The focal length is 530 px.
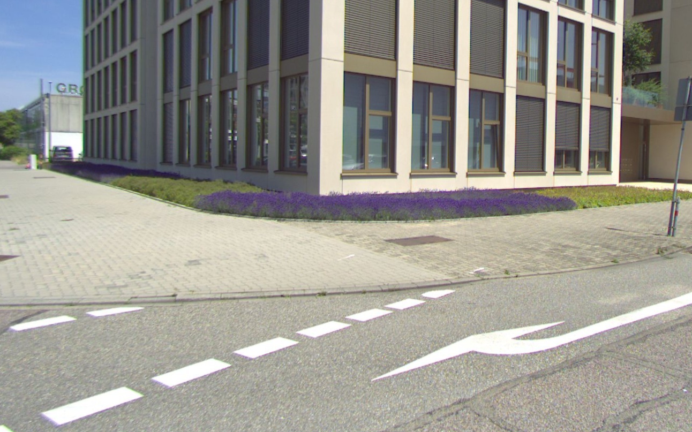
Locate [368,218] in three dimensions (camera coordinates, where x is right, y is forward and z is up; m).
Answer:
(0.54, 12.19, -0.04)

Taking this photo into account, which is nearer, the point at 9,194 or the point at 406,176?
the point at 406,176

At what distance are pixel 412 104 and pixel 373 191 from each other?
3629 mm

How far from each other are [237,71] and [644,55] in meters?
26.5

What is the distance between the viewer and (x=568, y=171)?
22257mm

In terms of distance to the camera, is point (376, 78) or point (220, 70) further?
point (220, 70)

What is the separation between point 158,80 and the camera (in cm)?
2890

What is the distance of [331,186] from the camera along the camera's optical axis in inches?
620

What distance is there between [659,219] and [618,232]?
3140 millimetres

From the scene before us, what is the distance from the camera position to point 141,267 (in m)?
7.95

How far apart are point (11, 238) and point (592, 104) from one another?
22326mm

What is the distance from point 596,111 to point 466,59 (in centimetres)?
898

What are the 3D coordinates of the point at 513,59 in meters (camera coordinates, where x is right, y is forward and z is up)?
(6.53, 19.73, 5.85)

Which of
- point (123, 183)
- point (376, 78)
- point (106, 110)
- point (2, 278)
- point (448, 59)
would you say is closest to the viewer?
point (2, 278)

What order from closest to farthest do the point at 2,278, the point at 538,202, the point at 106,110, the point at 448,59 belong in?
the point at 2,278 < the point at 538,202 < the point at 448,59 < the point at 106,110

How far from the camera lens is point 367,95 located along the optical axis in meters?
16.4

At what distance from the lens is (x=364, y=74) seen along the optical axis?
16.2 m

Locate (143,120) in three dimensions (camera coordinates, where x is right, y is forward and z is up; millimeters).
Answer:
(-11850, 32548, 5450)

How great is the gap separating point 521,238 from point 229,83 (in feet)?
47.0

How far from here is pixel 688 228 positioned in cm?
1203

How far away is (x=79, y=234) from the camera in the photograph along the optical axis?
10.3 meters

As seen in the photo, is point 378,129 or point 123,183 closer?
point 378,129

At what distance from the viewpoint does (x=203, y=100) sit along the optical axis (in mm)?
24474
